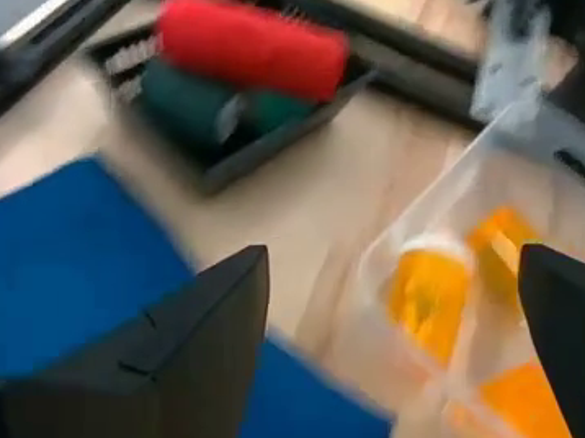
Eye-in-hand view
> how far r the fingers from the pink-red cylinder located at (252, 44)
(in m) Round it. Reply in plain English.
roughly 0.22 m
